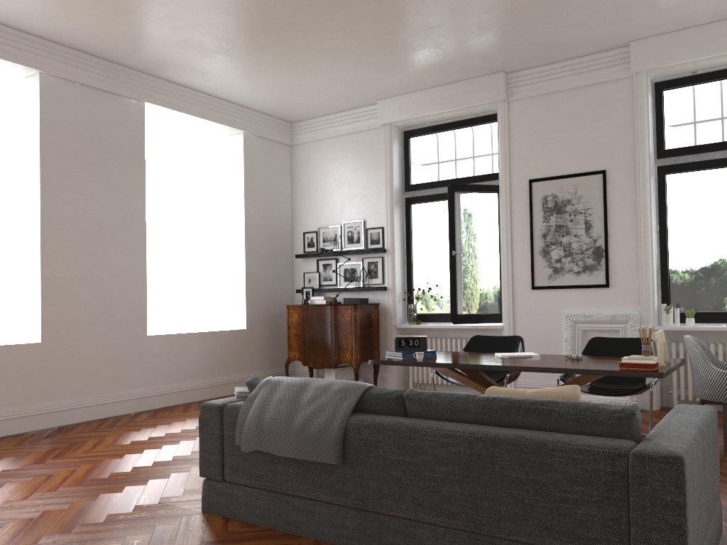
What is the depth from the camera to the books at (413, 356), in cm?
532.0
